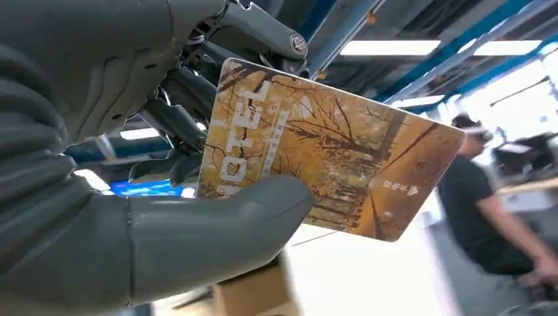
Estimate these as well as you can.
Query: Distance of the point at 396,284 from the lens, in inches? Digits only.
Result: 13.6
Query: The point at 395,292 — depth, in inches? Digits only.
Result: 13.5
Query: need distance the point at 396,284 to the point at 395,292
Answer in inches. Digits only.
Result: 0.4
